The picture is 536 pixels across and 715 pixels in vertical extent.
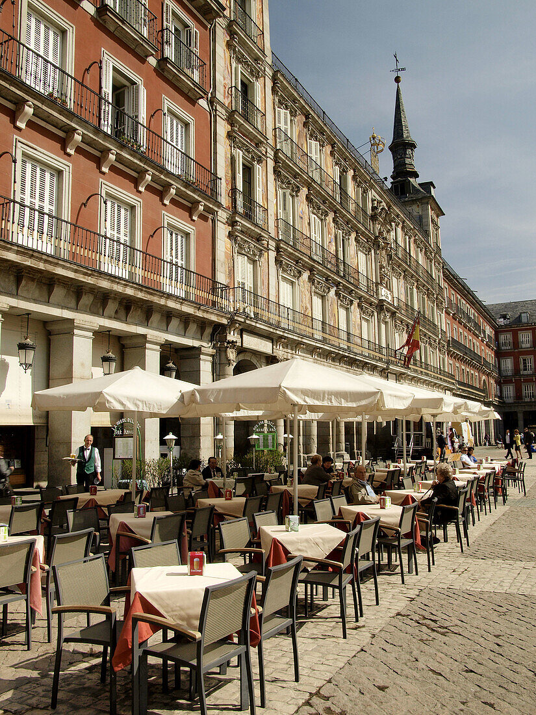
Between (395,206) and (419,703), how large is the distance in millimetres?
39763

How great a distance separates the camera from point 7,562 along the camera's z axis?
514 cm

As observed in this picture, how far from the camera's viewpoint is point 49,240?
13.5 metres

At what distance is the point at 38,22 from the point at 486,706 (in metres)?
16.2

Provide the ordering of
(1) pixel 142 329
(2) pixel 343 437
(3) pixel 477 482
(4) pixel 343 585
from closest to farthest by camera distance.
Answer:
(4) pixel 343 585 → (3) pixel 477 482 → (1) pixel 142 329 → (2) pixel 343 437

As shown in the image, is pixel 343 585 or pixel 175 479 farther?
pixel 175 479

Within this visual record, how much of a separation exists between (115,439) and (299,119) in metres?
18.8

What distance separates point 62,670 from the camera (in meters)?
4.50

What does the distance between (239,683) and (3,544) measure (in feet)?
7.86

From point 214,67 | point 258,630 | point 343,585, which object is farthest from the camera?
point 214,67

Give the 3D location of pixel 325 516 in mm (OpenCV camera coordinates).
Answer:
(788, 2165, 8000)

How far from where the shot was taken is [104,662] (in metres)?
4.30

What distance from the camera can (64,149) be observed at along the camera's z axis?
1427 cm

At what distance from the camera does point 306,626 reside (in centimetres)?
552

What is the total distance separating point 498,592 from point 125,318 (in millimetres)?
11345

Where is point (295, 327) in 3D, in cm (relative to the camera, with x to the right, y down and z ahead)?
(119, -129, 2498)

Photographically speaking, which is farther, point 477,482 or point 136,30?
point 136,30

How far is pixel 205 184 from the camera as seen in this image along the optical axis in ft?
65.0

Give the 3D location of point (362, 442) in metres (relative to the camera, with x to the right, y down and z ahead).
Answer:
(1.81, 1.63, 11.17)

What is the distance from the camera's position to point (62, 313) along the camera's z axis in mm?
13430

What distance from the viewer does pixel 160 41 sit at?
1823 cm

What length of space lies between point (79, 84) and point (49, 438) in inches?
349
